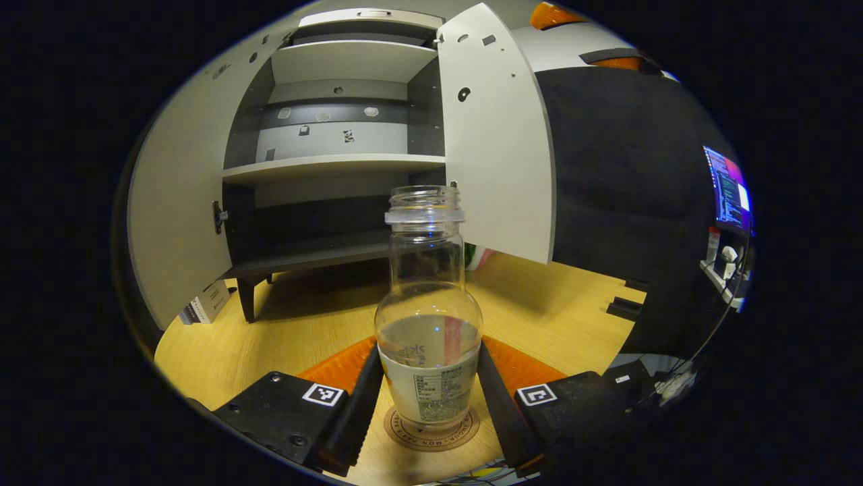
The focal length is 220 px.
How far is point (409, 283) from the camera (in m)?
0.102
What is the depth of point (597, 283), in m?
0.410
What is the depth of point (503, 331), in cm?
29.4
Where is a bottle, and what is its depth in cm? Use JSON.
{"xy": [427, 316], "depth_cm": 9.8}
